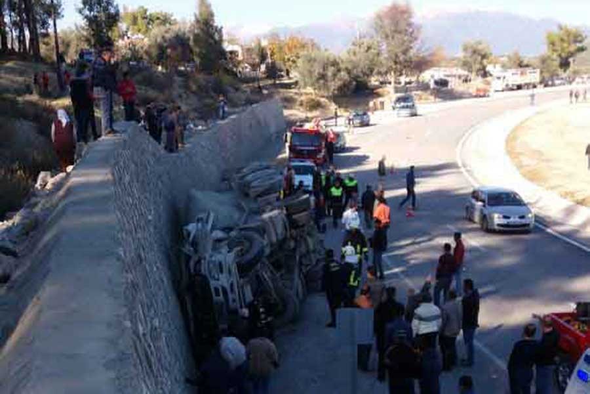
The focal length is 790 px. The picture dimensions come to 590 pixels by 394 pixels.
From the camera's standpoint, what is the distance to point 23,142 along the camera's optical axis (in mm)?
23000

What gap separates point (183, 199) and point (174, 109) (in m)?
4.97

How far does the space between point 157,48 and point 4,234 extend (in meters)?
67.6

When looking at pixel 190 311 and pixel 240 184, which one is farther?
pixel 240 184

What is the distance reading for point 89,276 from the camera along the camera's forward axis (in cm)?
703

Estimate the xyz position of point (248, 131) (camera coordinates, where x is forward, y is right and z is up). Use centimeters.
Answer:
(4550, -266, 379)

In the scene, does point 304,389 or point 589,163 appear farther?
point 589,163

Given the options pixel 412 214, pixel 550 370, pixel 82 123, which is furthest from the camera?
pixel 412 214

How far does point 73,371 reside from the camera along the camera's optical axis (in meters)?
5.13

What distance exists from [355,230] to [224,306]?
4.00 meters

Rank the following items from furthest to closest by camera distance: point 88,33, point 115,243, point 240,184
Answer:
point 88,33, point 240,184, point 115,243

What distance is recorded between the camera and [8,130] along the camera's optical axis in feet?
74.7

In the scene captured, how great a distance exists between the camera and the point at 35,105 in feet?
96.5

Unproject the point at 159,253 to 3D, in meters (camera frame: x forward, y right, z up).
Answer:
(12.15, -2.08, -0.87)

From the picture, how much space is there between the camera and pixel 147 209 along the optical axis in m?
12.7

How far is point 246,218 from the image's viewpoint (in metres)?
16.8

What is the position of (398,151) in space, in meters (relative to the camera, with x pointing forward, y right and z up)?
(47.22, 6.16, 2.72)

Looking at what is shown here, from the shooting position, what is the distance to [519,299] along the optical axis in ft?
52.6

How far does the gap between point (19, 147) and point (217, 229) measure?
9.31 meters

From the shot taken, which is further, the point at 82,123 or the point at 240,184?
the point at 240,184

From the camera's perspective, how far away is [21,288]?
29.7 feet

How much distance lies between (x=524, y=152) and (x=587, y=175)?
35.0 feet

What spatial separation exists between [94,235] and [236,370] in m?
2.79
